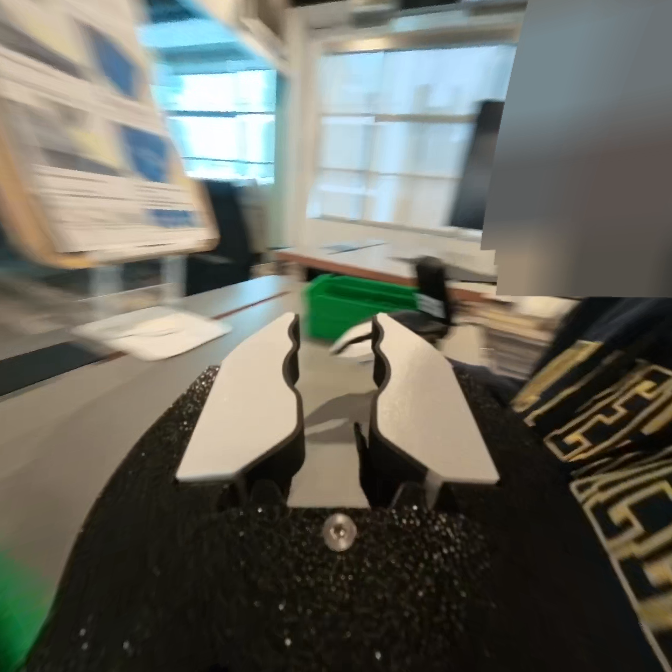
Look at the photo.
Looking at this photo, what's the depth of the grey table at (91, 418)?
(A) 0.34 metres
(B) 0.19 metres
(C) 0.62 metres
(D) 1.11 metres

(A)

camera to the spot at pixel (368, 456) distance pls
(A) 0.34 metres
(B) 0.18 metres
(C) 0.66 metres

(A)

What's the z-distance of the spot at pixel (237, 156) from the camera?
(A) 4.51 metres
(B) 2.27 metres

(A)

Say which is more distant from the camera: the spot at pixel (244, 481) or the spot at pixel (307, 38).
(A) the spot at pixel (307, 38)
(B) the spot at pixel (244, 481)

(A)

Between the spot at pixel (259, 192) and the spot at pixel (560, 438), which is further from where the shot was taken?
(A) the spot at pixel (259, 192)
(B) the spot at pixel (560, 438)

(A)

